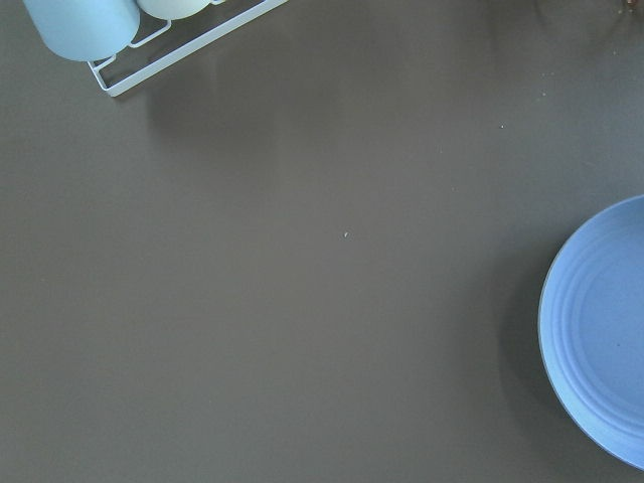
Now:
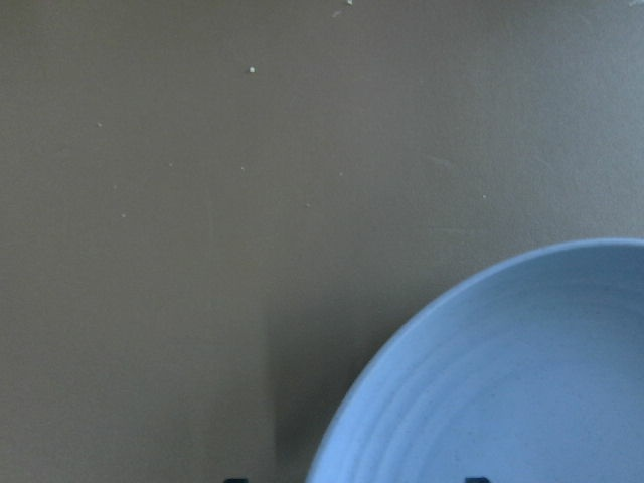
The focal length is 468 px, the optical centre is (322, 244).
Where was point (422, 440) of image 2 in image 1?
[585, 282]
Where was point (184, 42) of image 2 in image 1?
[472, 116]
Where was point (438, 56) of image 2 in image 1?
[585, 116]
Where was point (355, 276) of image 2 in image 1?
[551, 213]
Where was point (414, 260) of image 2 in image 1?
[578, 206]
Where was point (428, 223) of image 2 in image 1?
[584, 190]
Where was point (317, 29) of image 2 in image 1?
[529, 107]
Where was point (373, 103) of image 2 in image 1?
[556, 138]
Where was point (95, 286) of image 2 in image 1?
[442, 216]
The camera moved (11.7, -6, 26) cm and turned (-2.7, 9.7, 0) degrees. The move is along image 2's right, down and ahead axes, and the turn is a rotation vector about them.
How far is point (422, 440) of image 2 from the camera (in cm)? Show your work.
In image 1: (585, 282)
Lens distortion: small
With the camera's turn undone = (585, 282) rotated by (2.7, -9.7, 0) degrees = (488, 258)
Parallax in y = 258 − 440 = -182 px
Pixels from centre = 258 − 244 = 14 px
Depth = (focal length × move down − pixels from centre × move ahead) ÷ parallax = (468 × (-6) − 14 × 26) ÷ (-182) = (-2808 − 364) ÷ (-182) = -3172 ÷ (-182) = 17.4 cm
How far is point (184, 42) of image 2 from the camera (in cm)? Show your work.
In image 1: (472, 116)
Lens distortion: small
With the camera's turn undone = (472, 116) rotated by (2.7, -9.7, 0) degrees = (390, 97)
Parallax in x = 390 − 184 = 206 px
Pixels from centre = 390 − 322 = 68 px
Depth = (focal length × move right − pixels from centre × move ahead) ÷ parallax = (468 × 11.7 − 68 × 26) ÷ 206 = (5475.6 − 1768) ÷ 206 = 3707.6 ÷ 206 = 18.0 cm
